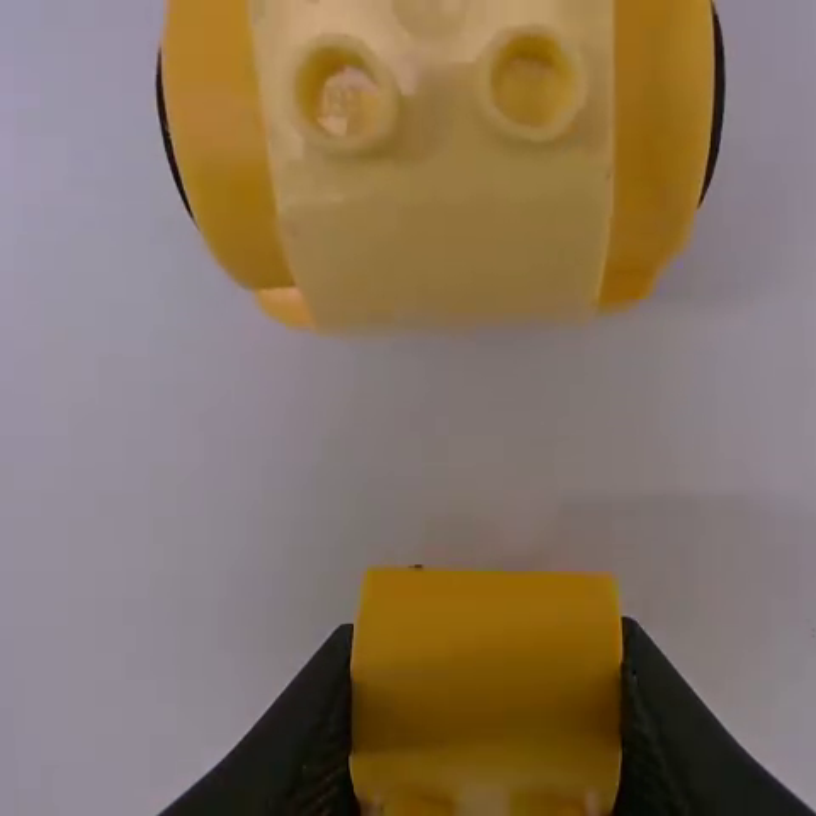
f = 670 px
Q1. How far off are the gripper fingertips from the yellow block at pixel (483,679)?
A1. 1.5 cm

